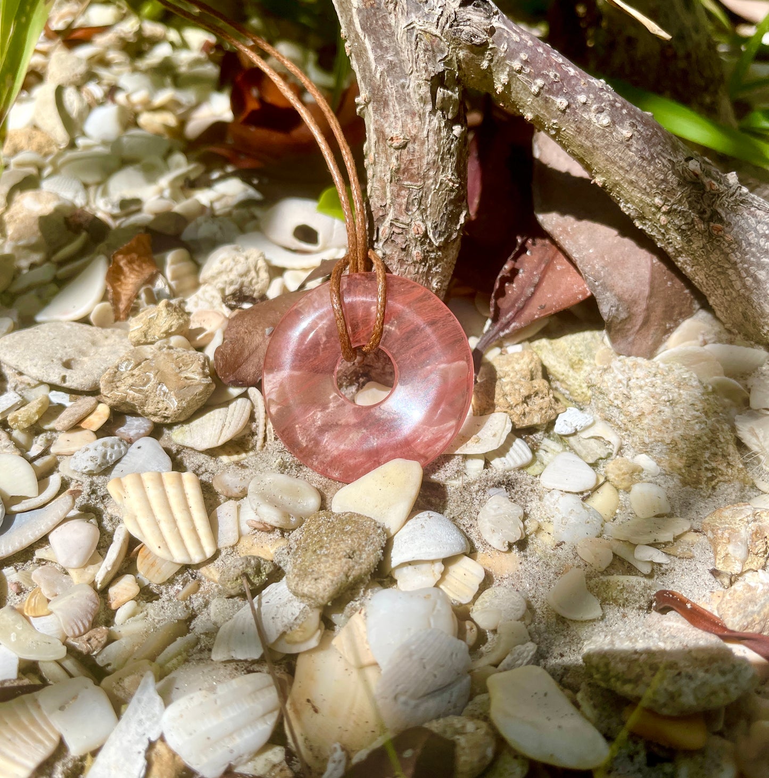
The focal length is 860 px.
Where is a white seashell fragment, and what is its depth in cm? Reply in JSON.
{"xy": [543, 720], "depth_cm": 13.3}
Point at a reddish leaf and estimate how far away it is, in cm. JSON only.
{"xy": [532, 289], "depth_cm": 18.4}
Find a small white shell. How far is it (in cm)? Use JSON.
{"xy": [166, 514], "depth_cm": 16.0}
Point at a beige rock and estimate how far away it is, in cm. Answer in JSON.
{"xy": [158, 383], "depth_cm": 17.5}
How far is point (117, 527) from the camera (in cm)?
16.4
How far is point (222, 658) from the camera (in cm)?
14.5
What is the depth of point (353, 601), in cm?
14.8
